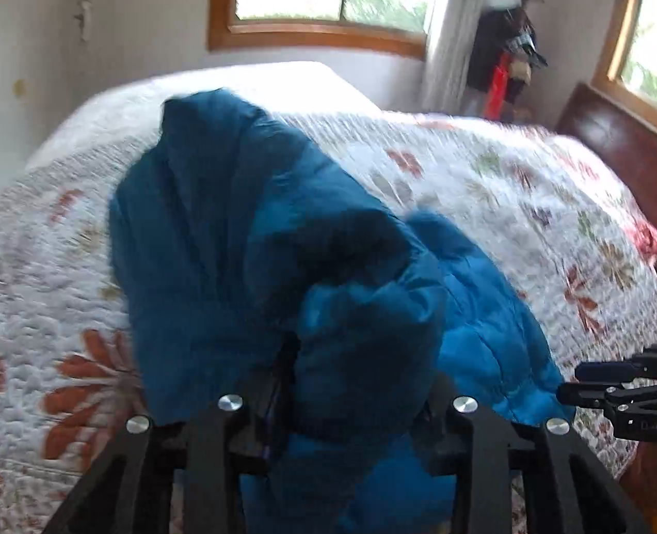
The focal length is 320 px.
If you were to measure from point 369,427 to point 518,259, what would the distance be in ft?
1.25

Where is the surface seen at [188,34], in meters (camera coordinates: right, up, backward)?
(-0.847, 1.355, -1.352)

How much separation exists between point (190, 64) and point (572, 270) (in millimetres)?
2052

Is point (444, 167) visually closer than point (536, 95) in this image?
Yes

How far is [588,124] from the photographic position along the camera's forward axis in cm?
163.6

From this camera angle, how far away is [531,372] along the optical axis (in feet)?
0.68

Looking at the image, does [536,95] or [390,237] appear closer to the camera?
[390,237]

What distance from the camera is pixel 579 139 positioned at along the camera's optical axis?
5.716ft

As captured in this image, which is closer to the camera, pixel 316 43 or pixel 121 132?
pixel 121 132

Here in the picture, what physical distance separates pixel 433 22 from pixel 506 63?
61.8 cm

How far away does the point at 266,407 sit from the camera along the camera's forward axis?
0.08 meters

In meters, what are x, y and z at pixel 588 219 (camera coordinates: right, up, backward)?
(0.555, 0.104, -0.506)

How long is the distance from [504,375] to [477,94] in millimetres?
2498

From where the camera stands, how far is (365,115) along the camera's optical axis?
0.67m

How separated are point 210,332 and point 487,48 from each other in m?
2.53

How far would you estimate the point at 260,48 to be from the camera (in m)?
1.57

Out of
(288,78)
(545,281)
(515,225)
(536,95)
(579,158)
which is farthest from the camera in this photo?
(536,95)

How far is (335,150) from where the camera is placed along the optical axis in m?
0.53

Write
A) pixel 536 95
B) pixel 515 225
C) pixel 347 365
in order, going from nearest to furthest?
pixel 347 365
pixel 515 225
pixel 536 95

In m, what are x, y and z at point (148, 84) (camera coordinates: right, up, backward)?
(-0.693, 0.685, -0.915)

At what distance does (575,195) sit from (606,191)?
1277mm

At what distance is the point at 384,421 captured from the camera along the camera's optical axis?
80 millimetres

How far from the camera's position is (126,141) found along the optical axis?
0.54 meters
